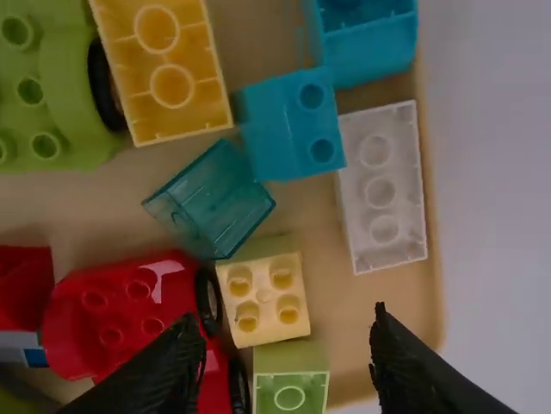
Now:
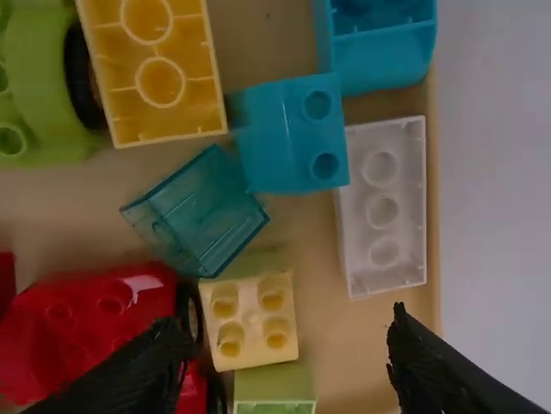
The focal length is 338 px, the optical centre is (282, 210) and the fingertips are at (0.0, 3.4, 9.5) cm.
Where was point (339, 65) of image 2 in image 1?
[330, 60]
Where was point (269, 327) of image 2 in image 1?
[282, 304]
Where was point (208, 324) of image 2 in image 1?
[226, 303]
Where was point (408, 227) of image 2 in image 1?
[406, 205]
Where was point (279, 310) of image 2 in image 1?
[290, 288]
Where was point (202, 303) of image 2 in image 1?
[220, 283]
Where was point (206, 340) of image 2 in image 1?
[225, 320]
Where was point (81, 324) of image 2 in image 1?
[113, 307]
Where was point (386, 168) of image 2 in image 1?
[381, 151]
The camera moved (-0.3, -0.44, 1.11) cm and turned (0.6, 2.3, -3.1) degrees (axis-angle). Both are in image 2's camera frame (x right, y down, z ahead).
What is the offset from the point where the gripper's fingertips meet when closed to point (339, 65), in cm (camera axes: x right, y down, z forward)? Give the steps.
Match in image 1: (330, 60)
Lens distortion: small
With the camera's turn undone = (330, 60) rotated by (-0.6, -2.3, 3.1) degrees = (324, 67)
Shift in x = 324 - 339 = -15 px
Pixels from centre = 324 - 282 = 42 px
Depth = (focal length * move right - pixels from centre * move ahead) / shift = (338 * (-0.3) - 42 * 1.11) / (-15) = (-101.4 - 46.62) / (-15) = -148.02 / (-15) = 9.9 cm
Right of the camera = (x - centre x) * depth / focal length = (339 - 282) * 9.9 / 338 = 1.7 cm
Down from the camera = (y - centre y) * depth / focal length = (65 - 210) * 9.9 / 338 = -4.2 cm
From the fingertips = (right, down, depth) - fingertips = (1.7, -4.2, 9.9) - (0.0, 3.4, 9.5) = (1.7, -7.6, 0.4) cm
Between the fingers? no
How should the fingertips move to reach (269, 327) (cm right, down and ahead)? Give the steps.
Match in image 1: (282, 304)
Lens distortion: small
With the camera's turn undone = (282, 304) rotated by (-0.6, -2.3, 3.1) degrees = (263, 307)
Shift in y = 307 - 327 = -20 px
Pixels from centre = 307 - 210 = 97 px
Depth = (focal length * move down - pixels from centre * move ahead) / shift = (338 * (-0.44) - 97 * 1.11) / (-20) = (-148.72 - 107.67) / (-20) = -256.39 / (-20) = 12.8 cm
Right of the camera = (x - centre x) * depth / focal length = (269 - 282) * 12.8 / 338 = -0.5 cm
Down from the camera = (y - centre y) * depth / focal length = (327 - 210) * 12.8 / 338 = 4.4 cm
From the fingertips = (right, down, depth) - fingertips = (-0.5, 4.4, 12.8) - (0.0, 3.4, 9.5) = (-0.5, 1.0, 3.3) cm
Between the fingers? no
